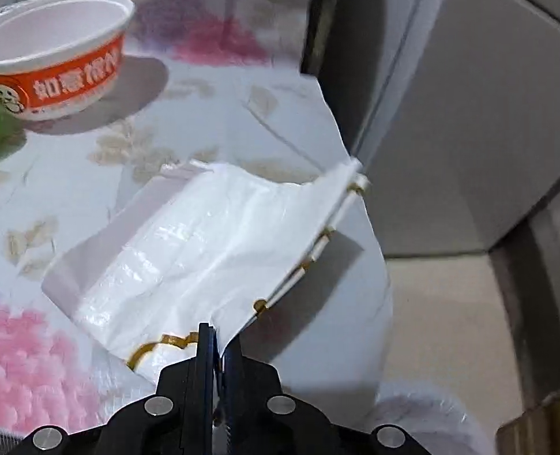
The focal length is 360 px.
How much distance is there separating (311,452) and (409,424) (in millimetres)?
443

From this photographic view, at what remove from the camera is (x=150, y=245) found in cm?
16.1

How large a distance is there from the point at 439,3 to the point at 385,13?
0.131m

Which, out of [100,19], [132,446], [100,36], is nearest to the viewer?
[132,446]

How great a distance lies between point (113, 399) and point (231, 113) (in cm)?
21.3

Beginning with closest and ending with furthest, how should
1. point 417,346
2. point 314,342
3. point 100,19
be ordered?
1. point 314,342
2. point 100,19
3. point 417,346

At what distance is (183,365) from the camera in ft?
0.299

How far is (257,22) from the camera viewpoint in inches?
12.74

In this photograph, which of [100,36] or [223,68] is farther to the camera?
[223,68]

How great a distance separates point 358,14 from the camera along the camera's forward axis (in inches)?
17.73

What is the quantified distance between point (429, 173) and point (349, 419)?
0.468 metres

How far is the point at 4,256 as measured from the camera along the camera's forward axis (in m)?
0.161

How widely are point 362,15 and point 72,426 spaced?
1.845 feet

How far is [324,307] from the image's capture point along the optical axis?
6.96 inches

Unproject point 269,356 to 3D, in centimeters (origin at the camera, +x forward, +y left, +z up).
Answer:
(15.8, 0.4, -6.0)

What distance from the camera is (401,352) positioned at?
0.671 metres

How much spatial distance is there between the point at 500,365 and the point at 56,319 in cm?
90.6

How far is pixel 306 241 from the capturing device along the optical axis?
14.6 cm

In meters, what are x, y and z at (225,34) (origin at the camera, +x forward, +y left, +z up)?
(0.330, 0.049, 0.202)

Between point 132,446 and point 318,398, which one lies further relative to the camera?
point 318,398

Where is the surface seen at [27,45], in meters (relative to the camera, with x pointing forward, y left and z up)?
(0.239, 0.225, 0.179)

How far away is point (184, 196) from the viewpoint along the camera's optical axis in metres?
0.177

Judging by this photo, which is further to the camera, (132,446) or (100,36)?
(100,36)
